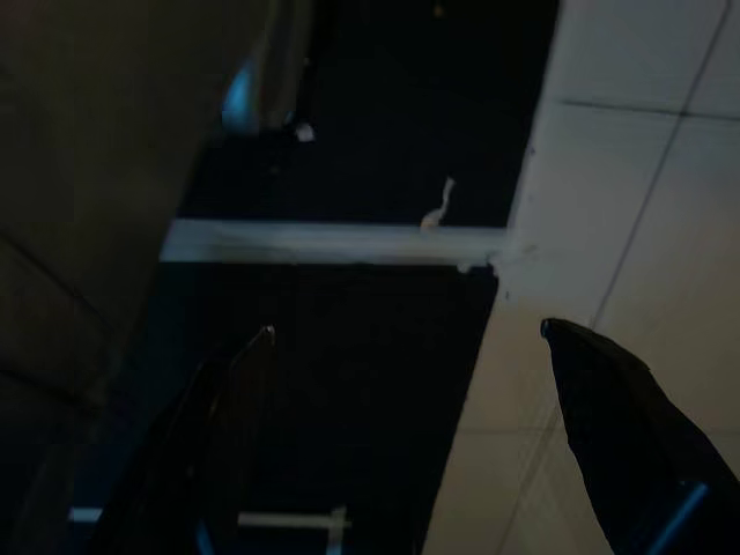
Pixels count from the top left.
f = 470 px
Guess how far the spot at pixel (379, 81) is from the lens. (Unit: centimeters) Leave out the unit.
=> 48.1
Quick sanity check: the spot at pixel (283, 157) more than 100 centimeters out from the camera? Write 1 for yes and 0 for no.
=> 0
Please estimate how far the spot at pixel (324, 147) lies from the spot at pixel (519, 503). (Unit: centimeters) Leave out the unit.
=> 72.3
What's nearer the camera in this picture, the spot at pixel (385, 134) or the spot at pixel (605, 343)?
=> spot at pixel (605, 343)
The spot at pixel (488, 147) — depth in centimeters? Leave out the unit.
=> 52.8
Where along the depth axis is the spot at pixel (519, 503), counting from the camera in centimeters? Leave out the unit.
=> 84.7
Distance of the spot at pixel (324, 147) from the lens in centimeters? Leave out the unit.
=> 50.2
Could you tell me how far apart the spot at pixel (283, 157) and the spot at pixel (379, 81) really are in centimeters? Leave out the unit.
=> 12.6
